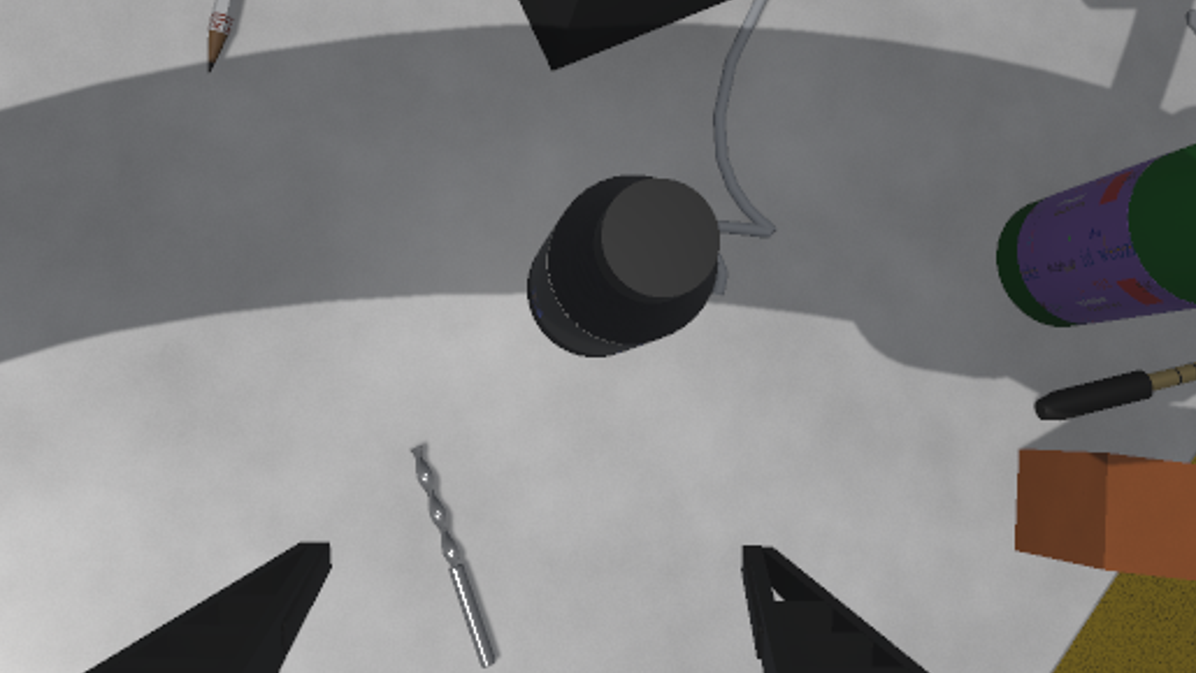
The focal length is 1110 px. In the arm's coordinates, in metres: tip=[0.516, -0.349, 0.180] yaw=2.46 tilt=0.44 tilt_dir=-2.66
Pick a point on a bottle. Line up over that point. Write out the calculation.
Bottle: at (625, 265)
Where the gripper would land: (474, 481)
Offset right in the picture ≈ 0.031 m
Offset up in the picture ≈ 0.057 m
Picture right, in the arm's axes = (cos(yaw), sin(yaw)) = (cos(2.46), sin(2.46)) = (-0.777, 0.630)
Picture up, in the arm's axes = (-sin(yaw), cos(yaw)) = (-0.630, -0.777)
Move = offset right × picture right + offset up × picture up = 0.031 × (-0.777, 0.630) + 0.057 × (-0.630, -0.777) = (-0.060, -0.025) m
Goal = tip + move = (0.516, -0.349) + (-0.060, -0.025) = (0.456, -0.374) m
Length of the move = √((-0.060)² + (-0.025)²) = 0.065 m
Lined up already (within 0.02 m)? 0.065 ≥ 0.02, so no
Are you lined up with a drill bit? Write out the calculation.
Drill bit: at (456, 565)
Where the gripper would land: (474, 481)
Offset right in the picture ≈ -0.005 m
Offset up in the picture ≈ -0.025 m
Picture right, in the arm's axes = (cos(yaw), sin(yaw)) = (cos(2.46), sin(2.46)) = (-0.777, 0.630)
Picture up, in the arm's axes = (-sin(yaw), cos(yaw)) = (-0.630, -0.777)
Move = offset right × picture right + offset up × picture up = -0.005 × (-0.777, 0.630) + (-0.025) × (-0.630, -0.777) = (0.020, 0.016) m
Goal = tip + move = (0.516, -0.349) + (0.020, 0.016) = (0.536, -0.333) m
Length of the move = √(0.020² + 0.016²) = 0.026 m
Lined up (within 0.02 m)? 0.026 ≥ 0.02, so no
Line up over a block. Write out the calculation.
Block: at (1113, 511)
Where the gripper would land: (474, 481)
Offset right in the picture ≈ 0.193 m
Offset up in the picture ≈ -0.006 m
Picture right, in the arm's axes = (cos(yaw), sin(yaw)) = (cos(2.46), sin(2.46)) = (-0.777, 0.630)
Picture up, in the arm's axes = (-sin(yaw), cos(yaw)) = (-0.630, -0.777)
Move = offset right × picture right + offset up × picture up = 0.193 × (-0.777, 0.630) + (-0.006) × (-0.630, -0.777) = (-0.146, 0.126) m
Goal = tip + move = (0.516, -0.349) + (-0.146, 0.126) = (0.370, -0.223) m
Length of the move = √((-0.146)² + 0.126²) = 0.193 m
Lined up already (within 0.02 m)? 0.193 ≥ 0.02, so no
